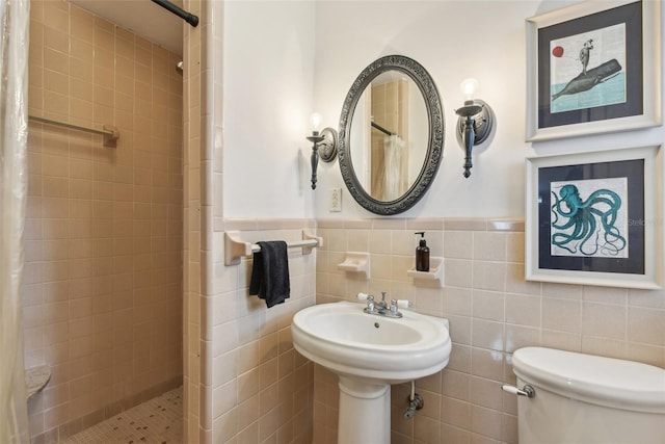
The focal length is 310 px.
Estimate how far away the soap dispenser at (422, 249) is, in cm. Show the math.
Opposite edges: (422, 231), (422, 272)
Actual size ≈ 16.6 cm
Size in pixels = 272 - 231 = 41 px
Distance = focal length × actual size / size in pixels = 310 × 16.6 / 41 = 125.5 cm
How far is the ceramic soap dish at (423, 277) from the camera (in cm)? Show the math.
Opposite edges: (407, 272), (444, 272)
Actual size ≈ 15.2 cm
Size in pixels = 444 - 407 = 37 px
Distance = focal length × actual size / size in pixels = 310 × 15.2 / 37 = 127.4 cm
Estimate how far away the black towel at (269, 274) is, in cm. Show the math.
Opposite edges: (269, 240), (269, 308)
Actual size ≈ 26.3 cm
Size in pixels = 308 - 240 = 68 px
Distance = focal length × actual size / size in pixels = 310 × 26.3 / 68 = 119.9 cm
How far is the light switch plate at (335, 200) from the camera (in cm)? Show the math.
Opposite edges: (335, 187), (335, 212)
Actual size ≈ 12.2 cm
Size in pixels = 212 - 187 = 25 px
Distance = focal length × actual size / size in pixels = 310 × 12.2 / 25 = 151.3 cm
